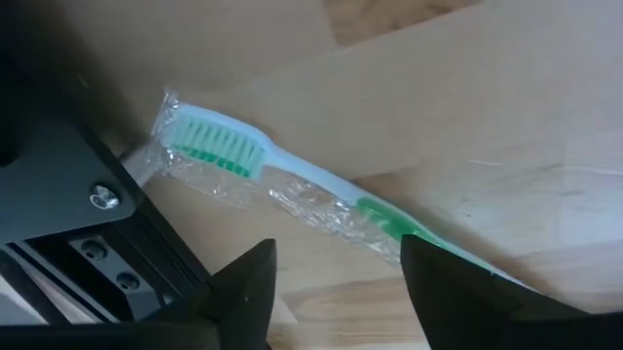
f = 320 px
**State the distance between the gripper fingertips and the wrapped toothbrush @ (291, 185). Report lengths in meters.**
approx. 0.026 m

